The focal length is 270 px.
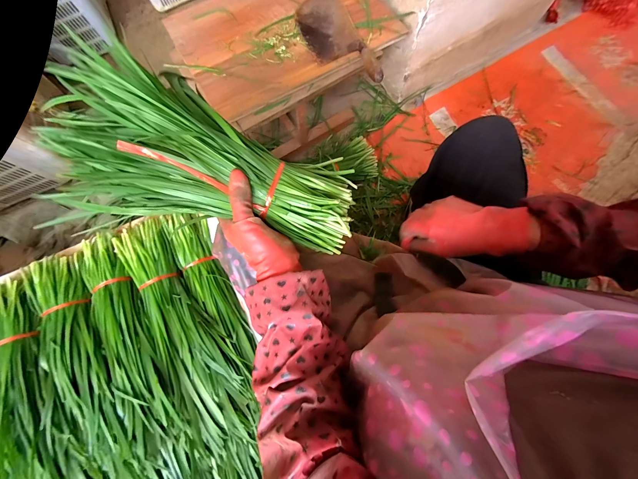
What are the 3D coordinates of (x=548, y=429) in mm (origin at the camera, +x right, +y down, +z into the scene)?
(131, 109, 156)

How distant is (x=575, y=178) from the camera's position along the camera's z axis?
892 millimetres

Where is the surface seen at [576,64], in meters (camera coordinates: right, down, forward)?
(0.941, -0.641, 0.994)

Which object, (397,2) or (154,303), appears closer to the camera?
(154,303)

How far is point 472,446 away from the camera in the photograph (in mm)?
156

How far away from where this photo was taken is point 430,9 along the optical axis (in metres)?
0.688

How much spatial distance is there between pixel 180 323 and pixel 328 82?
25.25 inches

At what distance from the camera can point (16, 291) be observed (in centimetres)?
46.3

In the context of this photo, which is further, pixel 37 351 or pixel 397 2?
pixel 397 2

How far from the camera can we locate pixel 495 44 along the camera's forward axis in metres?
0.983

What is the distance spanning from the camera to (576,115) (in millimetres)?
942

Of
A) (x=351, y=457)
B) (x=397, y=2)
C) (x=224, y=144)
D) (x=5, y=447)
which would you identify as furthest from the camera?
(x=397, y=2)

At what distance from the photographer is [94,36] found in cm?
95.6

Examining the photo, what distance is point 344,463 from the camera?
9.03 inches

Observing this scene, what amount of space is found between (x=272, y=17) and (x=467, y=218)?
2.481ft

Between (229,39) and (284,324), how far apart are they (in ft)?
2.489

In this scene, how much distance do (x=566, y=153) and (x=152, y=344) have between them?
128.6 cm

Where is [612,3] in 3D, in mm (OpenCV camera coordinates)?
(1089, -875, 1010)

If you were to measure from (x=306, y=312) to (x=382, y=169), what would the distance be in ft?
2.416

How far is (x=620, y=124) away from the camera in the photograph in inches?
36.81

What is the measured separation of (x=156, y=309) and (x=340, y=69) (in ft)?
2.229

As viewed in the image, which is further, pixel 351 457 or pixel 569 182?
pixel 569 182

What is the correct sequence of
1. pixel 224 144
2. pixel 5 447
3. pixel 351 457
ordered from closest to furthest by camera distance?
pixel 351 457
pixel 224 144
pixel 5 447
